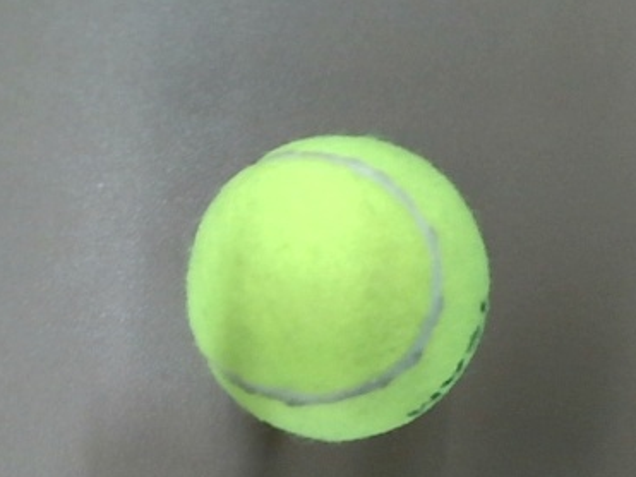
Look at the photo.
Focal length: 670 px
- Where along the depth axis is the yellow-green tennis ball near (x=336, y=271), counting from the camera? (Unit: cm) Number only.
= 12.9
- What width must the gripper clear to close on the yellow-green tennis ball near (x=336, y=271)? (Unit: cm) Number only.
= 6.3
